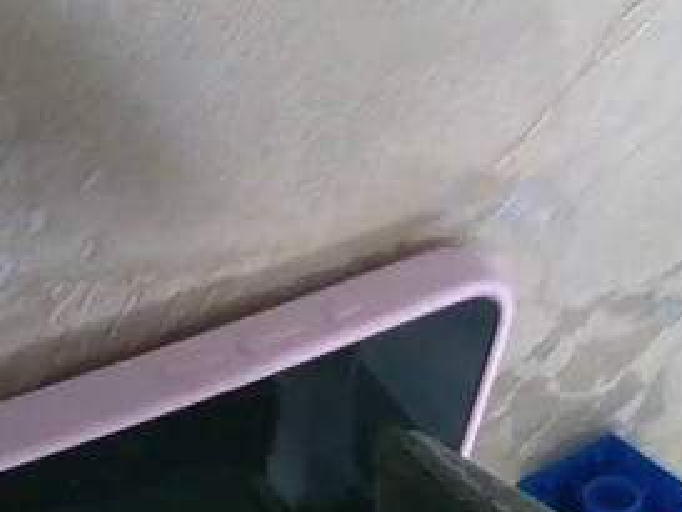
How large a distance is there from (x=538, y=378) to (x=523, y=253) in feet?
0.155

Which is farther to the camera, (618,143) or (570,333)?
(570,333)

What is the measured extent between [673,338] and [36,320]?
0.175 metres

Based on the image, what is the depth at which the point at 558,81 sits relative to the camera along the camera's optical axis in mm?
189

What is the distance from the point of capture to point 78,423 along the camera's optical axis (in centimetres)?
16.0

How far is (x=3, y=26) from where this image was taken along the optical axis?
122mm

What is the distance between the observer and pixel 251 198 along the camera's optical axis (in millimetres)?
164

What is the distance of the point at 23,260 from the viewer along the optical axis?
14.5 cm

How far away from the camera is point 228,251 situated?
0.553 feet

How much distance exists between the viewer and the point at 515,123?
0.624 ft

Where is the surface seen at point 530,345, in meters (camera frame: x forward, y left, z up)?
(0.242, -0.039, -0.019)

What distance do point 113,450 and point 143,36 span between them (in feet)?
0.220

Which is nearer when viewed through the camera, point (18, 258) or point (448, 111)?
point (18, 258)

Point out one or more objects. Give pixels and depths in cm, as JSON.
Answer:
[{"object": "phone", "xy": [51, 485], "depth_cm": 16.2}]

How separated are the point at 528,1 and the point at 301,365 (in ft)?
0.218

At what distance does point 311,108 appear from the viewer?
16.0 centimetres

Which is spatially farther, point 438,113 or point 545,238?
point 545,238

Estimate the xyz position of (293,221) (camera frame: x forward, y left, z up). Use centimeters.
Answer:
(17.3, 0.8, 0.6)
